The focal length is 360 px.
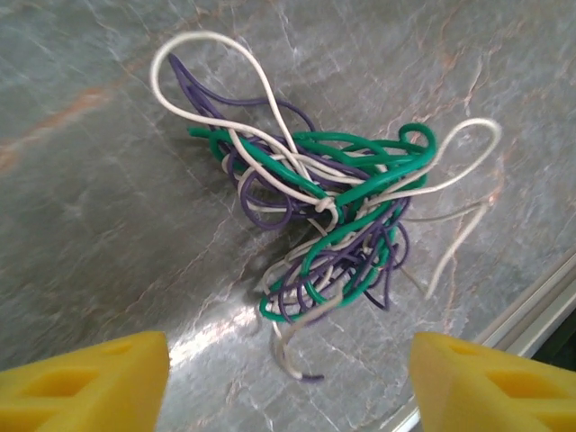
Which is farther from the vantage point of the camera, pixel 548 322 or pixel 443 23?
pixel 548 322

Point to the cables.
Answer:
[315,202]

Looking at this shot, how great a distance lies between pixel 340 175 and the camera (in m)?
0.116

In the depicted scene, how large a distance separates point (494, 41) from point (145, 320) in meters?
0.261

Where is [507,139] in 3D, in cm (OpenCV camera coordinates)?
(15.1, -5.2, 23.6)

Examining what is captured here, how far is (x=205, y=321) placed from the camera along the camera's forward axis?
13.9 cm

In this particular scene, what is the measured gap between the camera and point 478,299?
0.223 m

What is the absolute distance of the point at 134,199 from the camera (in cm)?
12.6

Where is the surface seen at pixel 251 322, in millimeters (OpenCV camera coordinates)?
(-13, 44, 148)

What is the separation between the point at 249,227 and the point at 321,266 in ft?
0.117

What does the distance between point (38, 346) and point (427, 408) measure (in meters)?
0.117

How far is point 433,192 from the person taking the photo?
20.1cm

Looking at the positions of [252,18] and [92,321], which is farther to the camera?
[252,18]

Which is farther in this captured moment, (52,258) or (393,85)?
(393,85)

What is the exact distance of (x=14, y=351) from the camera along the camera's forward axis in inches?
4.32

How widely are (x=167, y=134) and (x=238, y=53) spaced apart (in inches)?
1.78

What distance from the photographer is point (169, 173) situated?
13.1cm

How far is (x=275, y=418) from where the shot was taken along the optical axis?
15.4 cm
